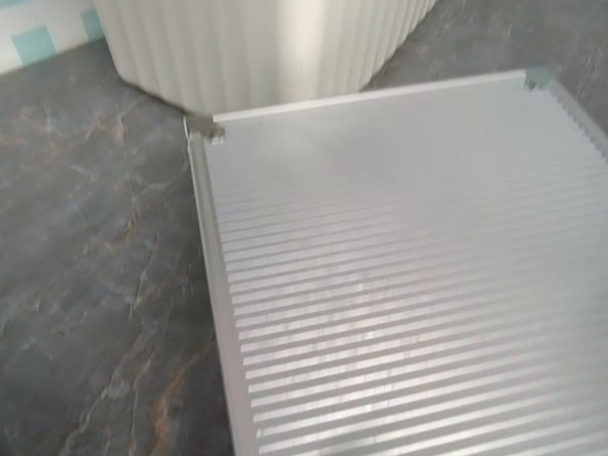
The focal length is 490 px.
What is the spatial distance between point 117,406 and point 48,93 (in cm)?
24.6

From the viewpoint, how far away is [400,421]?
0.544ft

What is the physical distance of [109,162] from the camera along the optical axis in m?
0.323

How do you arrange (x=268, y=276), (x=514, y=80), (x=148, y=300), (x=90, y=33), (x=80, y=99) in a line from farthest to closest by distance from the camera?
(x=90, y=33), (x=80, y=99), (x=514, y=80), (x=148, y=300), (x=268, y=276)

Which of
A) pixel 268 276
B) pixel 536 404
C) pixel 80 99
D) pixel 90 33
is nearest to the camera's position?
pixel 536 404

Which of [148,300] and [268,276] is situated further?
[148,300]

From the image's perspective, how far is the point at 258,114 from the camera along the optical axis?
0.261 m

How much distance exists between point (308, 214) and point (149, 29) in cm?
17.4

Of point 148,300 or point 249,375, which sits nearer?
point 249,375

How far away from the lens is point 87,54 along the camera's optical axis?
0.397 meters

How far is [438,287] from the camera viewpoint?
0.658 ft

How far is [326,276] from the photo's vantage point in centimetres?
20.1

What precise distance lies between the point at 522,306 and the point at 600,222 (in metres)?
0.063

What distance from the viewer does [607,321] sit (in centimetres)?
19.5

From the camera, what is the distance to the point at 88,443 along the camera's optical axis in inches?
8.26

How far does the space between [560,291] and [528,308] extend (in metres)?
0.017

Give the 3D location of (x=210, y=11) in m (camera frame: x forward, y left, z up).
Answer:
(0.276, 0.052, 0.110)

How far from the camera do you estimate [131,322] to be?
0.250m

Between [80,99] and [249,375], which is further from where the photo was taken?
[80,99]

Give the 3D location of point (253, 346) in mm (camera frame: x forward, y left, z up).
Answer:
(180, 19, -42)

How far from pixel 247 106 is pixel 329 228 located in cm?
12.6

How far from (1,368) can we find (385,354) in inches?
7.35

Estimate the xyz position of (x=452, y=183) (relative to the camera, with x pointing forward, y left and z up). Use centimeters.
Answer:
(23.6, -6.9, 1.9)
